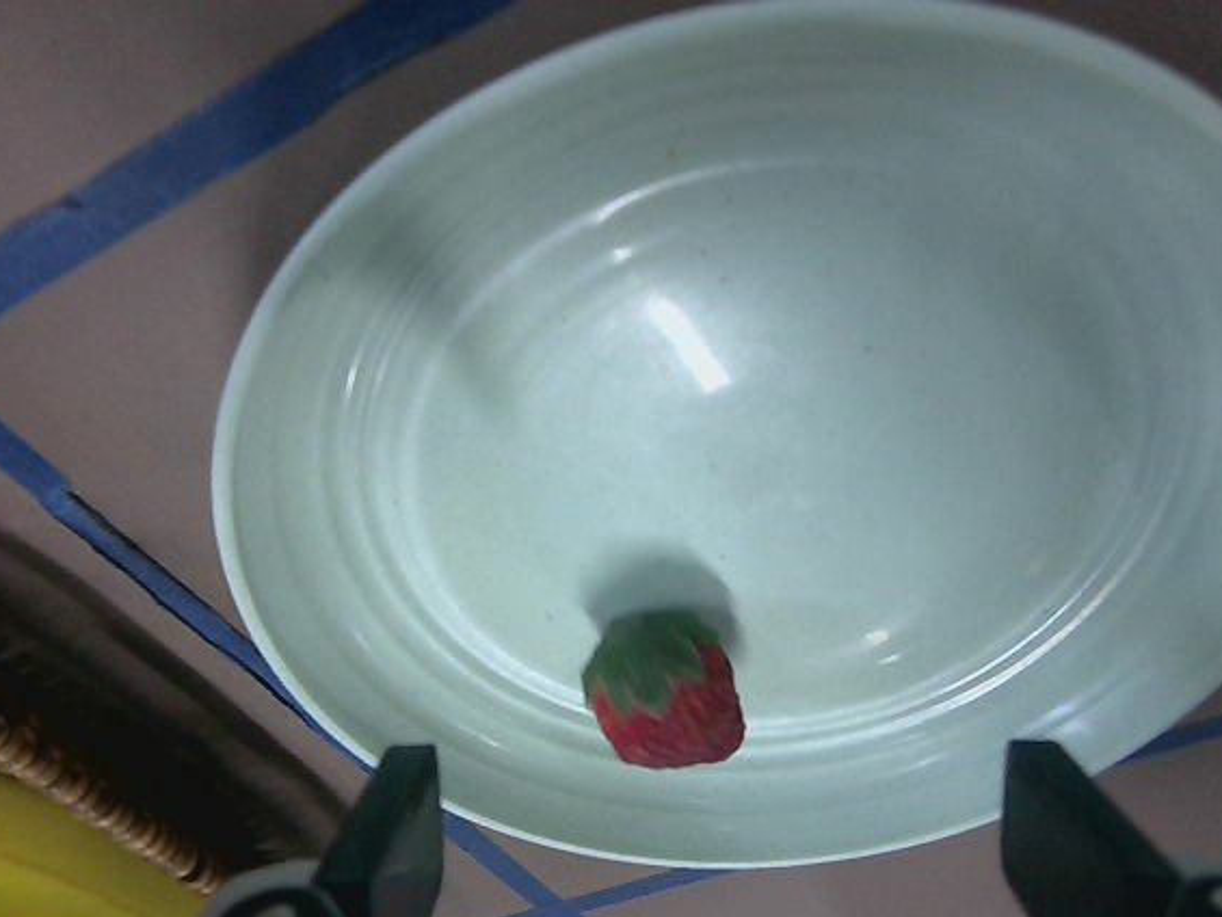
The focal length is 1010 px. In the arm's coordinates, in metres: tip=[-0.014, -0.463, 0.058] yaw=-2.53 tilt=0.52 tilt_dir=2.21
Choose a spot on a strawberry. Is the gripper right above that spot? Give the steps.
Strawberry: at (658, 675)
Where the gripper would land: (704, 531)
Error right in the image ≈ -0.010 m
Error up in the image ≈ -0.030 m
Image right, in the arm's axes = (cos(yaw), sin(yaw)) = (cos(-2.53), sin(-2.53)) = (-0.819, -0.574)
Image up, in the arm's axes = (-sin(yaw), cos(yaw)) = (0.574, -0.819)
Move = error right · image right + error up · image up = -0.010 · (-0.819, -0.574) + (-0.030) · (0.574, -0.819) = (-0.009, 0.030) m
New position = tip + move = (-0.014, -0.463) + (-0.009, 0.030) = (-0.023, -0.433) m
Distance to move = √((-0.009)² + 0.030²) = 0.031 m
Lined up (within 0.02 m)? 0.031 ≥ 0.02, so no
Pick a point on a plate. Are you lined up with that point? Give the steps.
Plate: at (870, 334)
Where the gripper would land: (704, 531)
Error right in the image ≈ 0.027 m
Error up in the image ≈ 0.044 m
Image right, in the arm's axes = (cos(yaw), sin(yaw)) = (cos(-2.53), sin(-2.53)) = (-0.819, -0.574)
Image up, in the arm's axes = (-sin(yaw), cos(yaw)) = (0.574, -0.819)
Move = error right · image right + error up · image up = 0.027 · (-0.819, -0.574) + 0.044 · (0.574, -0.819) = (0.003, -0.052) m
New position = tip + move = (-0.014, -0.463) + (0.003, -0.052) = (-0.011, -0.515) m
Distance to move = √(0.003² + (-0.052)²) = 0.052 m
Lined up (within 0.02 m)? 0.052 ≥ 0.02, so no
